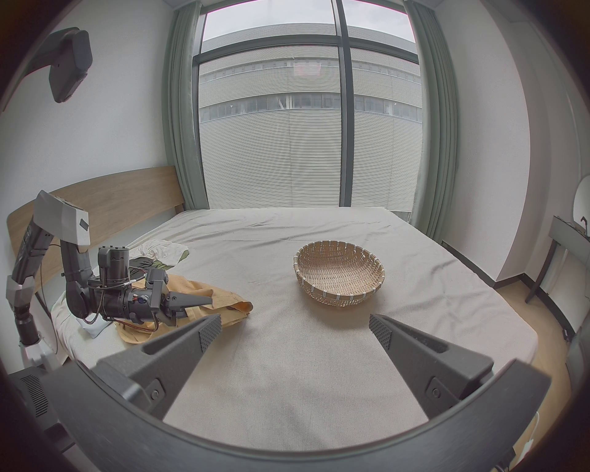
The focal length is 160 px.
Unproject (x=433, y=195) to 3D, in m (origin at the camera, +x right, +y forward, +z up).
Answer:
(1.289, 1.160, 0.380)

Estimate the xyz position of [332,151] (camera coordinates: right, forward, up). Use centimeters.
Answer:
(34.7, 132.8, 78.2)

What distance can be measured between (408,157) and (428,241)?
36.79 inches

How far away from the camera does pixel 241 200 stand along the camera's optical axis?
4.996ft

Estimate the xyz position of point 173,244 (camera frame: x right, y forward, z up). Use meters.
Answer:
(-0.612, 0.689, -0.040)

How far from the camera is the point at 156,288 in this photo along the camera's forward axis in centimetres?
19.1

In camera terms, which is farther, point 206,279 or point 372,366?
point 206,279

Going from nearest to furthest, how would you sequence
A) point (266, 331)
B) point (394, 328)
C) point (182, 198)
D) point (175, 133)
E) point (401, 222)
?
point (394, 328) < point (266, 331) < point (401, 222) < point (175, 133) < point (182, 198)

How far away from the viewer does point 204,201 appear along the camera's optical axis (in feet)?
4.735

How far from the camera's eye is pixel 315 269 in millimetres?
546

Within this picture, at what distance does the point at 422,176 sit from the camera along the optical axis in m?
1.139

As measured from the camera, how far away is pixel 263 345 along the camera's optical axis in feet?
1.010

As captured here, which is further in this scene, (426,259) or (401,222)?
(401,222)

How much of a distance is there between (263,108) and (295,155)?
1.761 feet

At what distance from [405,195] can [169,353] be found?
5.740ft

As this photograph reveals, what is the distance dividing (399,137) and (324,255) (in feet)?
4.490

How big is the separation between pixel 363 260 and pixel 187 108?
1789 millimetres

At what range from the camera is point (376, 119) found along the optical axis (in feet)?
3.557

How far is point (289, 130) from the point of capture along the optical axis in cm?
126.6

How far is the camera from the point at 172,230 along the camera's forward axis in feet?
3.120

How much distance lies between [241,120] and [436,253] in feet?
5.744

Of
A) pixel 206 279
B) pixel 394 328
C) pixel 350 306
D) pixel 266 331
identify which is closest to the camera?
pixel 394 328

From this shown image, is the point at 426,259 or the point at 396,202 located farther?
the point at 396,202
